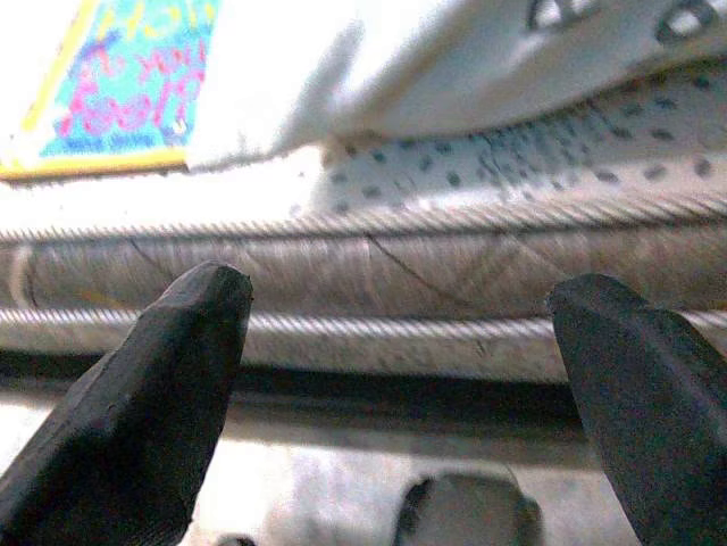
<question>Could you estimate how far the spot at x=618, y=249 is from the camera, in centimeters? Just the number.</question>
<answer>19.1</answer>
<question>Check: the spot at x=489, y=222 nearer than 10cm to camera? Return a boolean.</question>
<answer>False</answer>
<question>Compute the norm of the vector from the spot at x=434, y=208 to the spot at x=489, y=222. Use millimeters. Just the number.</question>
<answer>26</answer>
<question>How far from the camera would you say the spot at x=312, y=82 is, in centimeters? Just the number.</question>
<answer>17.7</answer>
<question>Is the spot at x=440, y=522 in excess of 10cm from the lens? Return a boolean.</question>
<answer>True</answer>
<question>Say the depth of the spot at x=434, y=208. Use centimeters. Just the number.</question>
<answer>21.4</answer>
